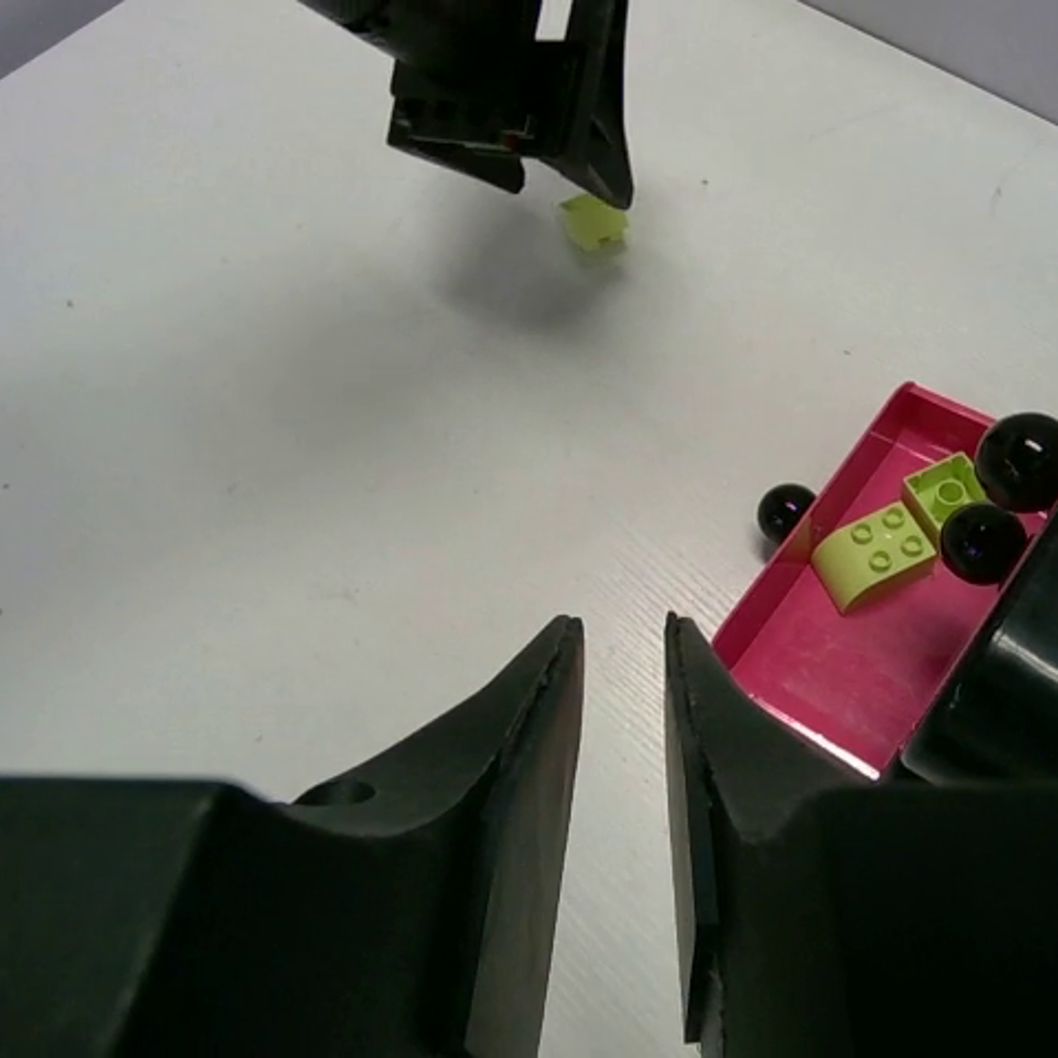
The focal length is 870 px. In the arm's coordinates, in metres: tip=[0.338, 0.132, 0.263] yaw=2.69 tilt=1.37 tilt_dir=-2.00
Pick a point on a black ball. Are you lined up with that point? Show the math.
Black ball: at (1026, 459)
Going straight down, the gripper lands at: (697, 850)
Gap right in the picture ≈ 0.107 m
Gap up in the picture ≈ 0.086 m
Picture right, in the arm's axes = (cos(yaw), sin(yaw)) = (cos(2.69), sin(2.69)) = (-0.900, 0.436)
Picture up, in the arm's axes = (-sin(yaw), cos(yaw)) = (-0.436, -0.900)
Move = gap right × picture right + gap up × picture up = 0.107 × (-0.900, 0.436) + 0.086 × (-0.436, -0.900) = (-0.134, -0.031) m
Target = tip + move = (0.338, 0.132) + (-0.134, -0.031) = (0.204, 0.101) m
Length of the move = √((-0.134)² + (-0.031)²) = 0.138 m
Lined up (within 0.02 m)? 0.138 ≥ 0.02, so no
